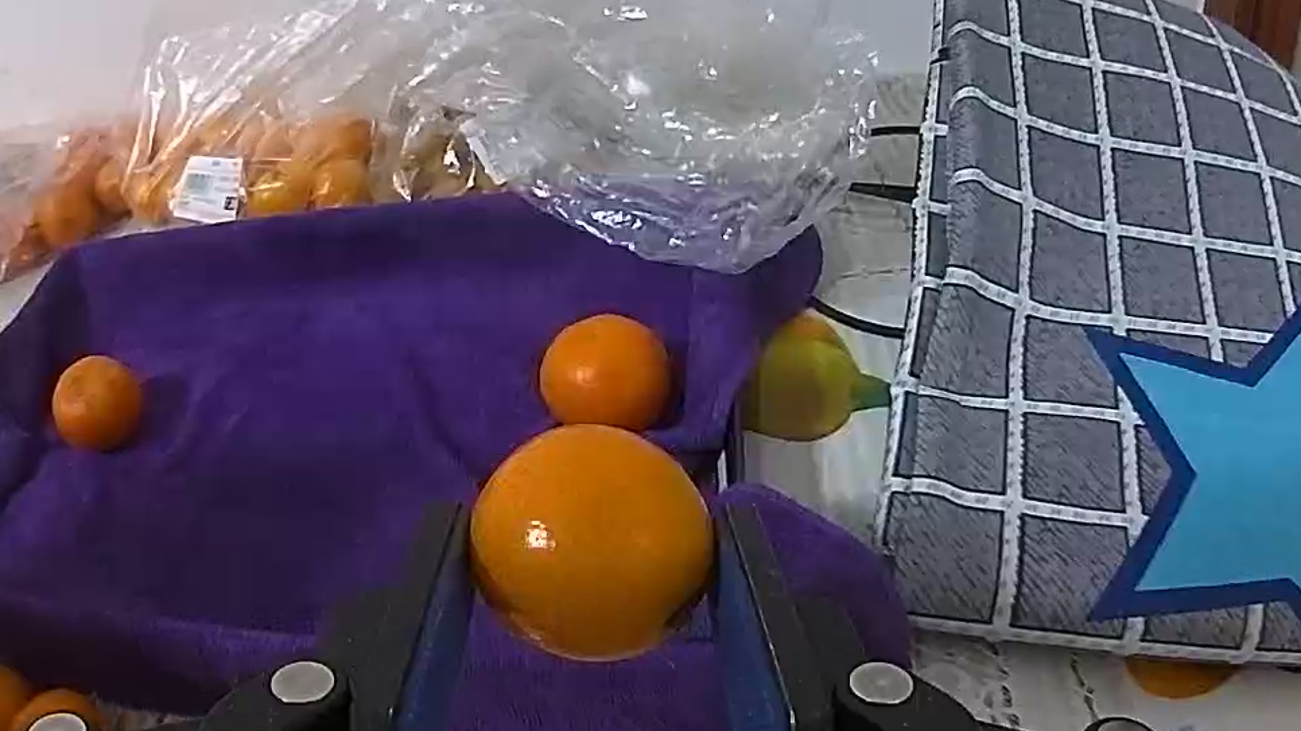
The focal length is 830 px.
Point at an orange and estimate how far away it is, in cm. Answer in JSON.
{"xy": [586, 531], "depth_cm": 10.4}
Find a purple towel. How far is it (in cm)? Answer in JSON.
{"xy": [340, 373], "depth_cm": 32.1}
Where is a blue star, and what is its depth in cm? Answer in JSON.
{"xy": [1289, 494], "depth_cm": 18.6}
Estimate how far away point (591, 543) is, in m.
0.104
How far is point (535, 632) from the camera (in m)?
0.106
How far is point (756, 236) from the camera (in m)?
0.289
